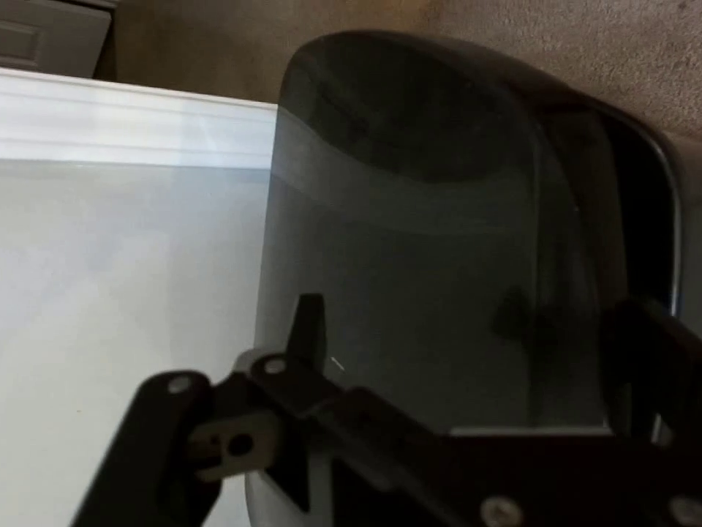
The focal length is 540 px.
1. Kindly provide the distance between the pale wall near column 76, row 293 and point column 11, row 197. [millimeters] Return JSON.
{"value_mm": 83}
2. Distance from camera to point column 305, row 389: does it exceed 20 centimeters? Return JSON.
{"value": false}
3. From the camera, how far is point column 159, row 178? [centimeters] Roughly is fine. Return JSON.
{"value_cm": 45}
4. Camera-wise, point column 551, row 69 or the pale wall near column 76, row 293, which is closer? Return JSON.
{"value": "pale wall near column 76, row 293"}
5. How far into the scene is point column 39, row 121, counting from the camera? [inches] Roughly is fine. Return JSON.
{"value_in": 15}
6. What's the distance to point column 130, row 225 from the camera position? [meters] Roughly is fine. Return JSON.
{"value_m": 0.44}
